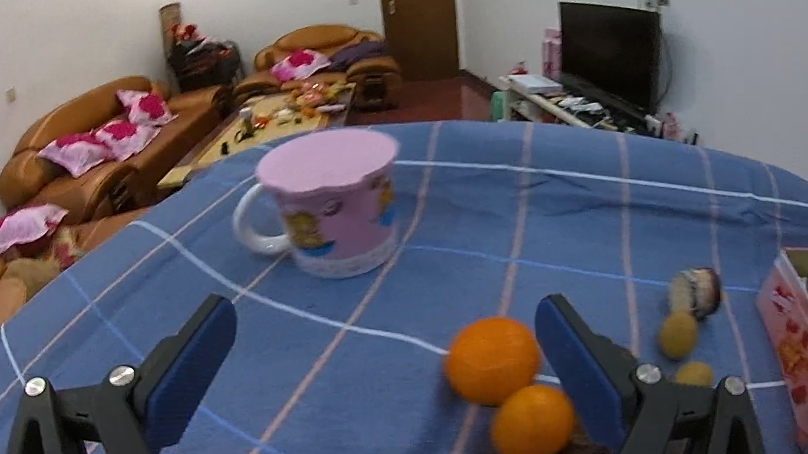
Does dragging the orange at (534,424) leftward take it away from the middle of the image?
A. yes
B. no
=> B
Cutting a taut straight cable from the camera to each object, which object, the pink mug or the orange at (534,424), gets the longer cable?
A. the pink mug
B. the orange
=> A
If this photo were rotated 90 degrees counterclockwise, would the pink mug be above or below the orange at (534,424)?
A. below
B. above
=> A
Stretching a string straight from the camera to each, which of the pink mug or the orange at (534,424) needs less string?
A. the orange
B. the pink mug
=> A
A horizontal line sweeps down the photo from the top edge. Which of the pink mug or the orange at (534,424) does it touch first?
A. the orange
B. the pink mug
=> B
